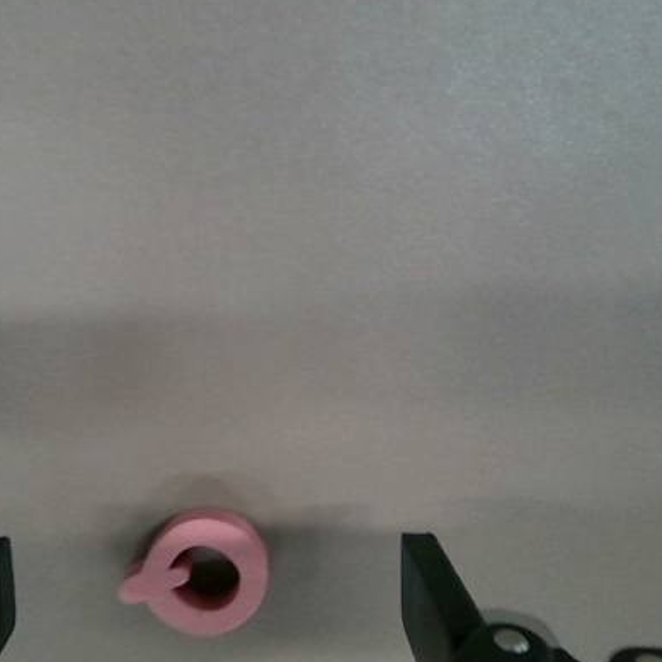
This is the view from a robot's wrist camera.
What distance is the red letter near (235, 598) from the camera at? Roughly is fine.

I'd estimate 7 in.

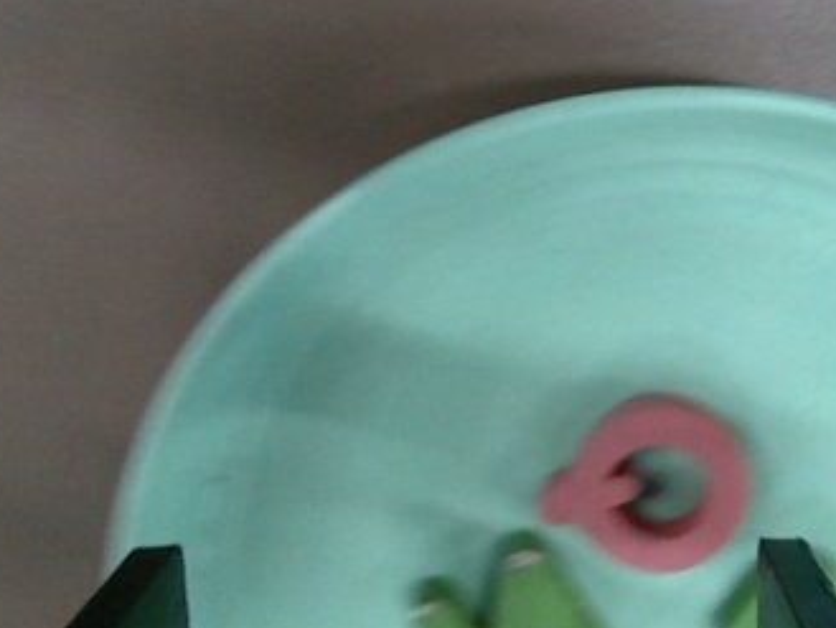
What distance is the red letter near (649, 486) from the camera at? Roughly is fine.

I'd estimate 7 in.

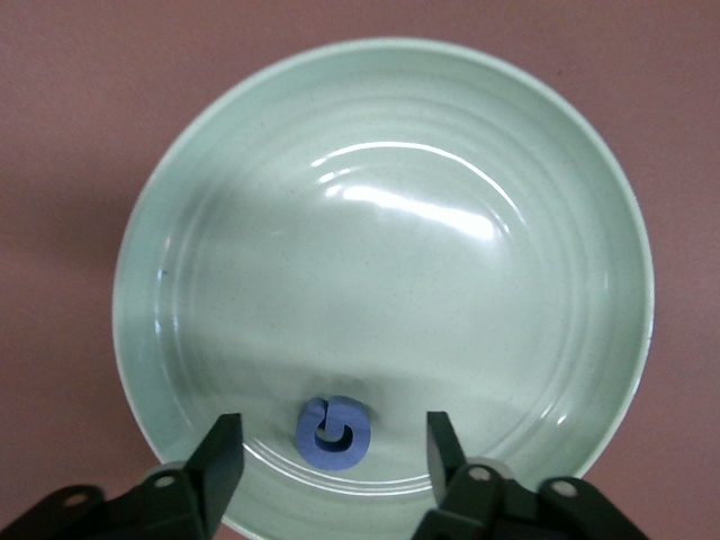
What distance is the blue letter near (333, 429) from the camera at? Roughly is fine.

I'd estimate 7 in.

